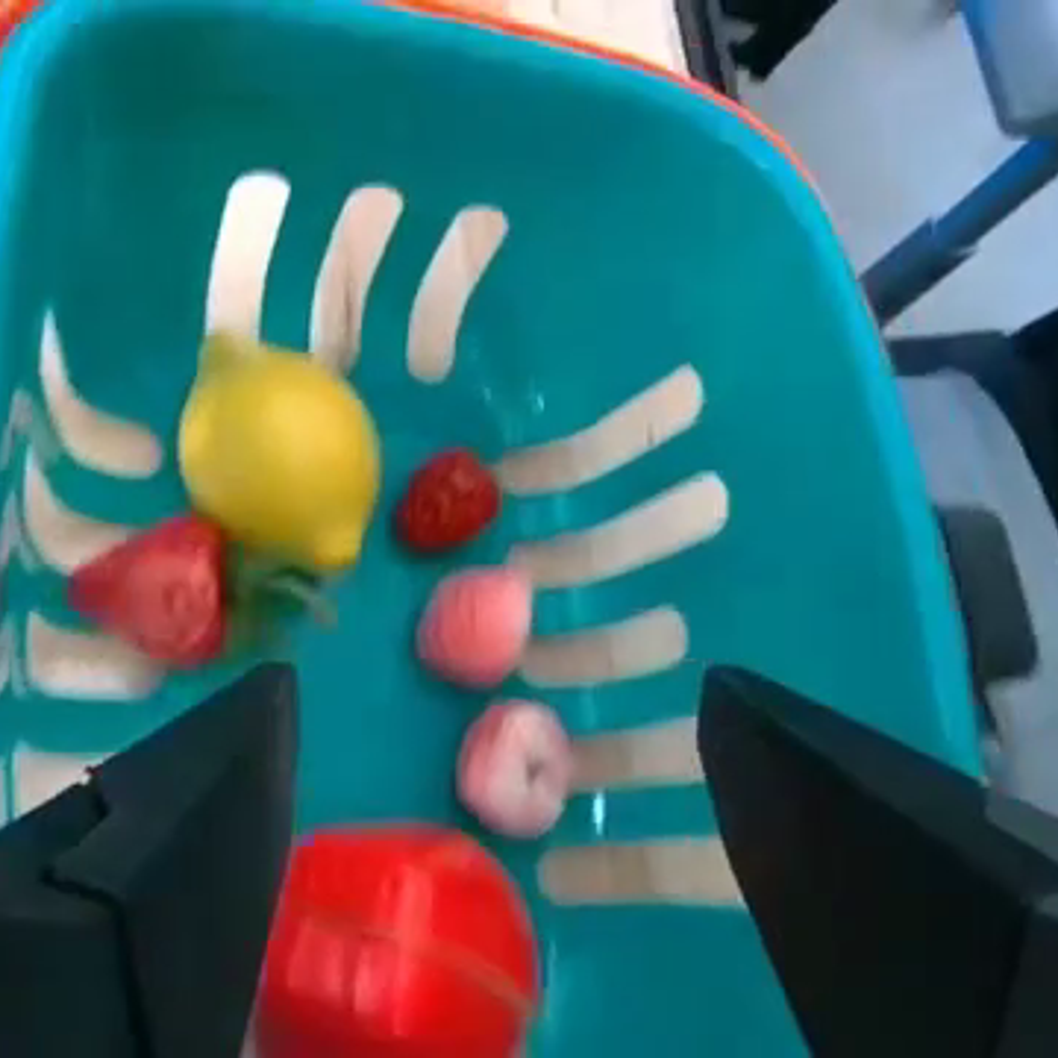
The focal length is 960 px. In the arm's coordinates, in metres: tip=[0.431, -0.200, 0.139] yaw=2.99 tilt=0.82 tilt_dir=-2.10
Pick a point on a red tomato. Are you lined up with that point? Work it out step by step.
Red tomato: pixel (392, 927)
Where the gripper would land if lowered vertically: (256, 822)
Gap right in the image ≈ 0.014 m
Gap up in the image ≈ -0.023 m
Image right, in the arm's axes = (cos(yaw), sin(yaw)) = (cos(2.99), sin(2.99)) = (-0.989, 0.151)
Image up, in the arm's axes = (-sin(yaw), cos(yaw)) = (-0.151, -0.989)
Move = gap right × image right + gap up × image up = 0.014 × (-0.989, 0.151) + (-0.023) × (-0.151, -0.989) = (-0.010, 0.025) m
Target = tip + move = (0.431, -0.200) + (-0.010, 0.025) = (0.421, -0.175) m
Distance to move = √((-0.010)² + 0.025²) = 0.027 m
Lined up (within 0.02 m)? 0.027 ≥ 0.02, so no
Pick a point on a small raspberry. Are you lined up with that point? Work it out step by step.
Small raspberry: pixel (451, 501)
Where the gripper would land if lowered vertically: (256, 822)
Gap right in the image ≈ 0.039 m
Gap up in the image ≈ 0.078 m
Image right, in the arm's axes = (cos(yaw), sin(yaw)) = (cos(2.99), sin(2.99)) = (-0.989, 0.151)
Image up, in the arm's axes = (-sin(yaw), cos(yaw)) = (-0.151, -0.989)
Move = gap right × image right + gap up × image up = 0.039 × (-0.989, 0.151) + 0.078 × (-0.151, -0.989) = (-0.050, -0.071) m
Target = tip + move = (0.431, -0.200) + (-0.050, -0.071) = (0.381, -0.271) m
Distance to move = √((-0.050)² + (-0.071)²) = 0.087 m
Lined up (within 0.02 m)? 0.087 ≥ 0.02, so no
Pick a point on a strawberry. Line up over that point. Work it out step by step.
Strawberry: pixel (160, 586)
Where the gripper would land if lowered vertically: (256, 822)
Gap right in the image ≈ -0.031 m
Gap up in the image ≈ 0.043 m
Image right, in the arm's axes = (cos(yaw), sin(yaw)) = (cos(2.99), sin(2.99)) = (-0.989, 0.151)
Image up, in the arm's axes = (-sin(yaw), cos(yaw)) = (-0.151, -0.989)
Move = gap right × image right + gap up × image up = -0.031 × (-0.989, 0.151) + 0.043 × (-0.151, -0.989) = (0.024, -0.047) m
Target = tip + move = (0.431, -0.200) + (0.024, -0.047) = (0.455, -0.247) m
Distance to move = √(0.024² + (-0.047)²) = 0.053 m
Already lined up (within 0.02 m)? 0.053 ≥ 0.02, so no
